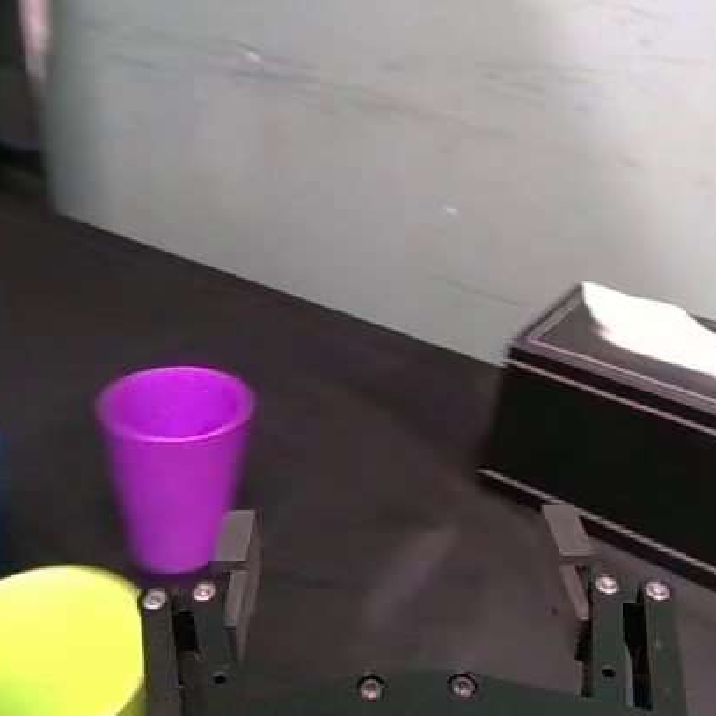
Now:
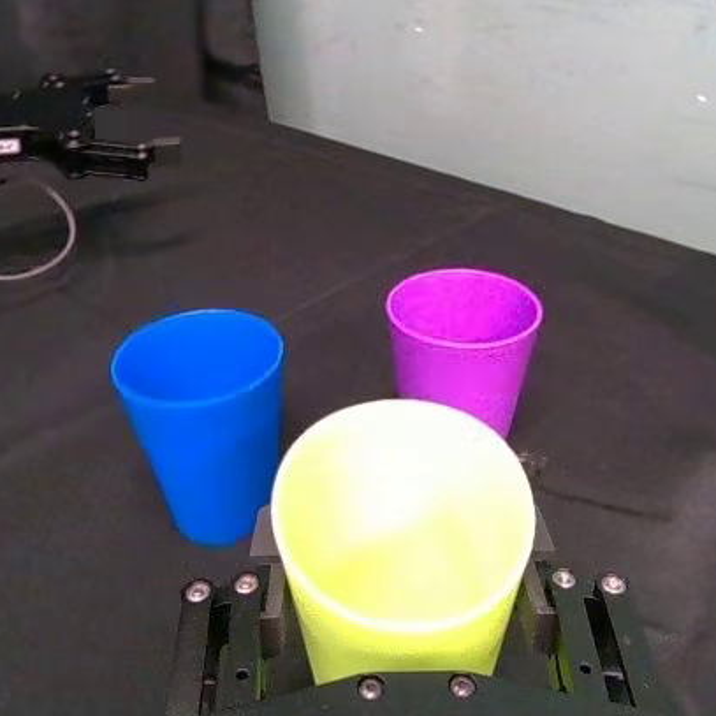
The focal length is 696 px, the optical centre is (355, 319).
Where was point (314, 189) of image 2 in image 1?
[84, 281]
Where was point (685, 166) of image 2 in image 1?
[439, 267]
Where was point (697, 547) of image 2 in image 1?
[387, 615]
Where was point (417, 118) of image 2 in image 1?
[208, 213]
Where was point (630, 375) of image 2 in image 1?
[355, 460]
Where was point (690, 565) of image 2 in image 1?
[379, 631]
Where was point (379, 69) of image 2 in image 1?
[171, 164]
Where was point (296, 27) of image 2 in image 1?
[90, 118]
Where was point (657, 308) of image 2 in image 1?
[388, 398]
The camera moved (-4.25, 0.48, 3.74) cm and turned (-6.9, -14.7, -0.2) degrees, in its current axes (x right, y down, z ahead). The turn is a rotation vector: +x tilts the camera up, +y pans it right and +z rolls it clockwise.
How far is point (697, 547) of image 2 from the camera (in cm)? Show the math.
In image 1: (387, 615)
Lens distortion: small
Corrected for the turn = (387, 615) rotated by (6.9, 14.7, 0.2) degrees = (566, 531)
Parallax in x = 566 − 697 = -131 px
Pixels from centre = 566 − 355 = 211 px
Depth = (focal length × move right − pixels from centre × move ahead) ÷ parallax = (696 × (-4.25) − 211 × 3.74) ÷ (-131) = (-2958 − 789.14) ÷ (-131) = -3747.14 ÷ (-131) = 28.6 cm
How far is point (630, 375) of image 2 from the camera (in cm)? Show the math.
In image 1: (355, 460)
Lens distortion: small
Corrected for the turn = (355, 460) rotated by (6.9, 14.7, 0.2) degrees = (536, 378)
Parallax in x = 536 − 630 = -94 px
Pixels from centre = 536 − 355 = 181 px
Depth = (focal length × move right − pixels from centre × move ahead) ÷ parallax = (696 × (-4.25) − 181 × 3.74) ÷ (-94) = (-2958 − 676.94) ÷ (-94) = -3634.94 ÷ (-94) = 38.7 cm
